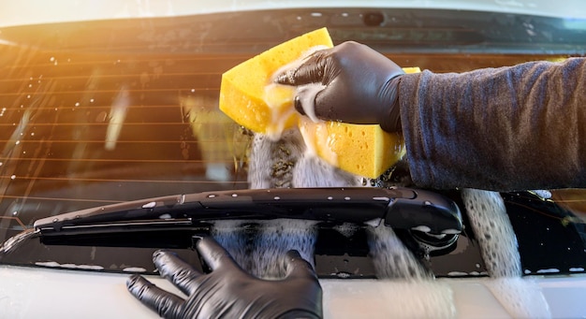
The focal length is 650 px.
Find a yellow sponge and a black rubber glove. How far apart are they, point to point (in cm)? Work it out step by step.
Yellow sponge: at (282, 114), depth: about 70.7 cm
Black rubber glove: at (349, 85), depth: about 64.3 cm
Offset across the image: about 7.2 cm
Depth offset = 70.7 - 64.3 = 6.4 cm
Total distance = sqrt(offset across the image^2 + depth offset^2) = sqrt(7.2^2 + 6.4^2) = 9.6 cm
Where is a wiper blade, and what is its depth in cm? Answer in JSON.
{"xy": [271, 206], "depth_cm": 58.9}
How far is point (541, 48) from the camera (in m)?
0.800
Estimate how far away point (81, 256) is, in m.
0.600
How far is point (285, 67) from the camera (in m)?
0.716
